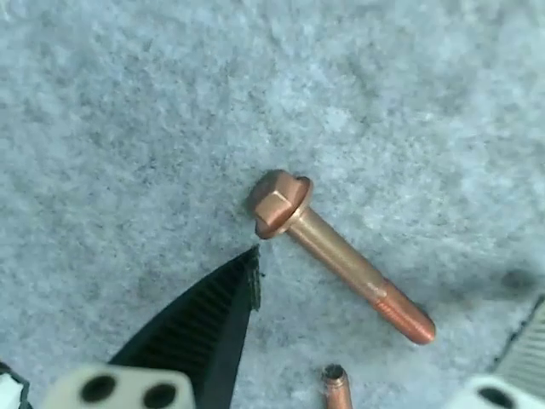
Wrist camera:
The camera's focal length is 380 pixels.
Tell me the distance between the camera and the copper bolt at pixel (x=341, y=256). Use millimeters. The copper bolt at pixel (x=341, y=256) sits about 110mm away.
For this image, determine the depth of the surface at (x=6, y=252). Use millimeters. It's 136mm away.
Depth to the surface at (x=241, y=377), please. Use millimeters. About 149mm.
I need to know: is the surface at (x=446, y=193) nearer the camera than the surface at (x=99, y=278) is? yes
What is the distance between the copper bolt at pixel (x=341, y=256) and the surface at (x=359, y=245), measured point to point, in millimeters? 10mm or so.
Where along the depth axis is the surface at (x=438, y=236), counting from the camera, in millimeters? Depth: 112mm.
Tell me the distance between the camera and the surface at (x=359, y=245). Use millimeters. The depth is 117mm.
